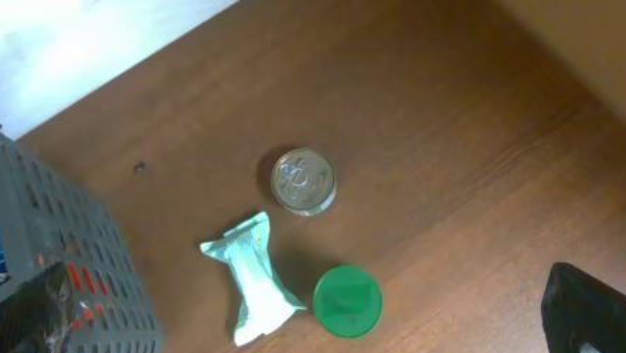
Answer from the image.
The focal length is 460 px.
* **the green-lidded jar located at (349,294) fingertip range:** 36.7cm
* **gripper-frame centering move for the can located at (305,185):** 1.0cm left, 22.3cm down
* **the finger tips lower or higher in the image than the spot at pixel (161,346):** higher
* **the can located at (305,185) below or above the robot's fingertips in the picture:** above
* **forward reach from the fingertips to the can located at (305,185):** 38.3cm
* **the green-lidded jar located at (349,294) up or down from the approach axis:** down
